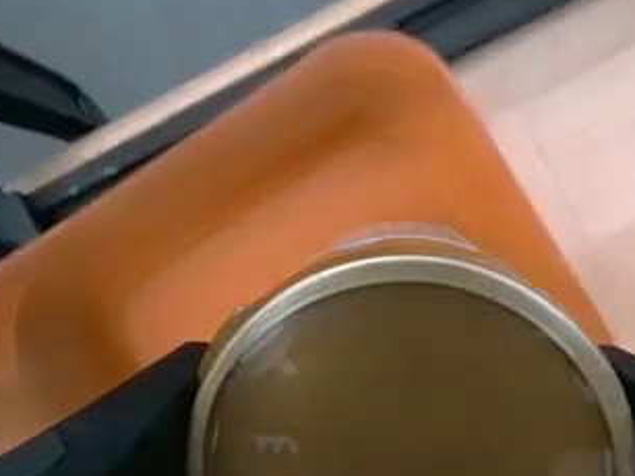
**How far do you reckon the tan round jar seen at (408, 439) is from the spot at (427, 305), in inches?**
about 0.7 inches

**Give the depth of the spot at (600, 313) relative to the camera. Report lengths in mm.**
about 188 millimetres

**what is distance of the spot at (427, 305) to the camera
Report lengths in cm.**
about 7.9 centimetres

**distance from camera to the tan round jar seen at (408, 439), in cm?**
about 8.0 centimetres

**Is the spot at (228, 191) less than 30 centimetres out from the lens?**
yes

